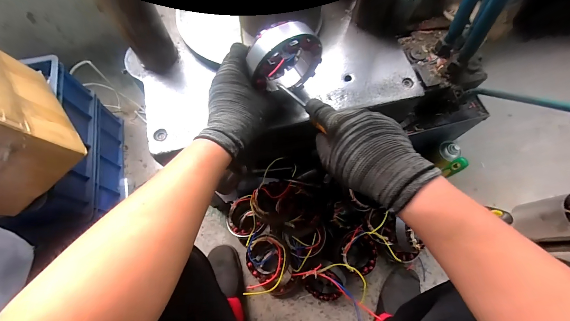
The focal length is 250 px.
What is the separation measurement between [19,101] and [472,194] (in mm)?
1209

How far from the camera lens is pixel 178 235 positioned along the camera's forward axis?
0.25 meters

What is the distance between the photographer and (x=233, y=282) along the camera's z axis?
68.3 cm

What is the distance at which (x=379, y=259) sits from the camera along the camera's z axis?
2.551 feet

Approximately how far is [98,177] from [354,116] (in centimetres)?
72.6

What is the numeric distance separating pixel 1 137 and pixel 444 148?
0.94m

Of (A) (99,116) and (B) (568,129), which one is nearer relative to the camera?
(A) (99,116)

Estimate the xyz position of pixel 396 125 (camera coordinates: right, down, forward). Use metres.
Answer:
(0.132, -0.042, 0.301)

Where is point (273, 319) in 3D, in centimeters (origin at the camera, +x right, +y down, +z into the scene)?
(-3.2, 43.0, 68.8)

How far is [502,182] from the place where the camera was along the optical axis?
0.86 metres

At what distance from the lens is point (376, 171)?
264 millimetres

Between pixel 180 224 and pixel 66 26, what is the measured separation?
1092mm

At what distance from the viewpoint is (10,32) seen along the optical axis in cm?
86.8

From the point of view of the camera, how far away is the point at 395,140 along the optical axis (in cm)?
27.9

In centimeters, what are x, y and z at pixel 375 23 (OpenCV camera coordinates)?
(16.6, -25.3, 46.8)

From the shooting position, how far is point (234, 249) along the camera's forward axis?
741 millimetres

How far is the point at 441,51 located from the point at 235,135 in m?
0.51

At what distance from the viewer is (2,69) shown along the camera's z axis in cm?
48.5

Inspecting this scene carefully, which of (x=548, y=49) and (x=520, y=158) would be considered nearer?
(x=520, y=158)

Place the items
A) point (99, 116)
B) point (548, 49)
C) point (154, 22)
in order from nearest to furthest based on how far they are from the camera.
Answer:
point (154, 22) → point (99, 116) → point (548, 49)

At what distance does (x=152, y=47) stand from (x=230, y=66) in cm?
16.8

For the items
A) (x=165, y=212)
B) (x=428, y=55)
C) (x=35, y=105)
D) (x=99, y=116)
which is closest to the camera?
(x=165, y=212)
